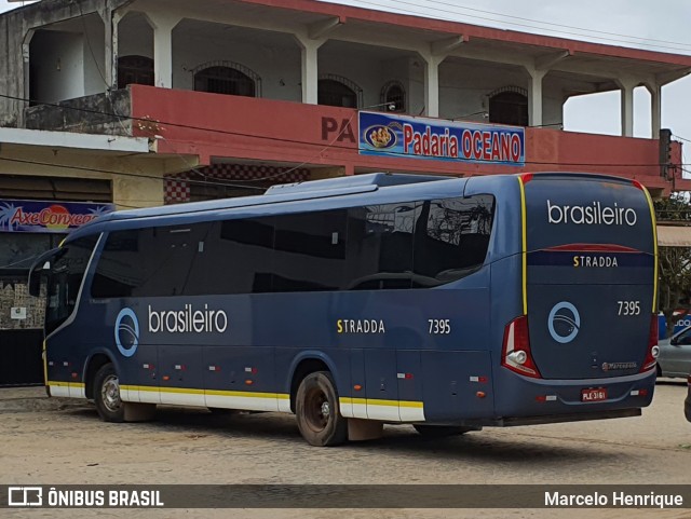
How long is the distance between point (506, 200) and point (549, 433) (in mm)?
5004

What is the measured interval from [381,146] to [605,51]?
25.9 ft

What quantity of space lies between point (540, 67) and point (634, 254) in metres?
19.0

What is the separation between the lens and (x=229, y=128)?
1022 inches

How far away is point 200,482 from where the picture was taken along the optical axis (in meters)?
12.2

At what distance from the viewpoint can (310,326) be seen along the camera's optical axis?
15695 mm

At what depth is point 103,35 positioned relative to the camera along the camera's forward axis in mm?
27625

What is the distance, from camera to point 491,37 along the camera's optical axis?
1188 inches

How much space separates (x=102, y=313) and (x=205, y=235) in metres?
2.91

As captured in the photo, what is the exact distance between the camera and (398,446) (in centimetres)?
1568

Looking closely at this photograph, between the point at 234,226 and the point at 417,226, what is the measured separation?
3527 mm

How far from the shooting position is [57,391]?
20.4 meters

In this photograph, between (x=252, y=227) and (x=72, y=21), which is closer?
(x=252, y=227)

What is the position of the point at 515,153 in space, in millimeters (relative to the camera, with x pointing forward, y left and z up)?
(31016, -4292, 2671)

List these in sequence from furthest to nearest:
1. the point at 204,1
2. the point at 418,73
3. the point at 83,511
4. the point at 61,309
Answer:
the point at 418,73 > the point at 204,1 > the point at 61,309 > the point at 83,511

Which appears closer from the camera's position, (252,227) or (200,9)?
(252,227)

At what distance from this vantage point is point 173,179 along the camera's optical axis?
26.5 m

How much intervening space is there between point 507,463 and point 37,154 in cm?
1422

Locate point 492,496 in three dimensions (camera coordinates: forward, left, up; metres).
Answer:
(11.22, -1.35, -2.17)

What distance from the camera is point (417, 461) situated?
14.1m

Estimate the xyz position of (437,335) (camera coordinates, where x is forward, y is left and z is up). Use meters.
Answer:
(14.00, -1.05, -0.86)

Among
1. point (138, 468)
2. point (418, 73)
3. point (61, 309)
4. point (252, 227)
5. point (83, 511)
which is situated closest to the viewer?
point (83, 511)

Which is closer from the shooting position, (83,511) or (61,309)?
(83,511)
